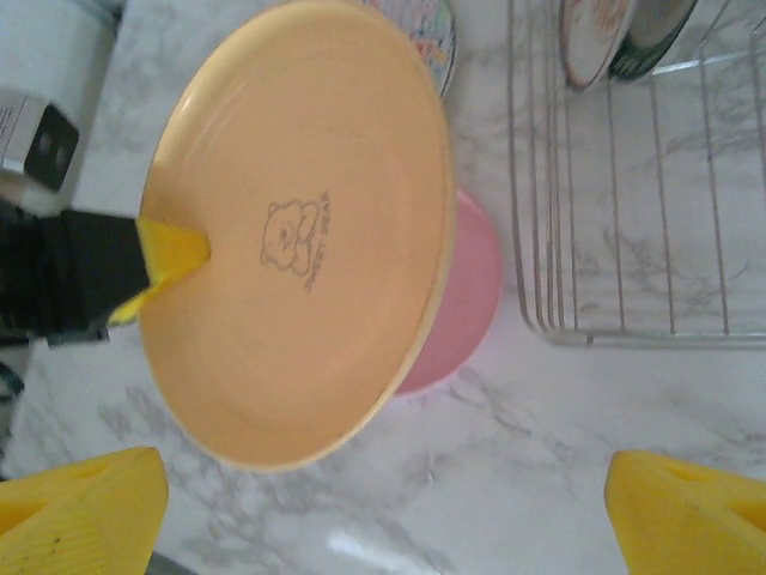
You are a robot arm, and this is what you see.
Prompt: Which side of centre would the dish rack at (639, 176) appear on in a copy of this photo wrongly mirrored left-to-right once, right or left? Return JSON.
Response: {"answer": "left"}

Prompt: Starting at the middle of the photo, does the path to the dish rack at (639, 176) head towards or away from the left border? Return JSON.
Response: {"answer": "away from"}

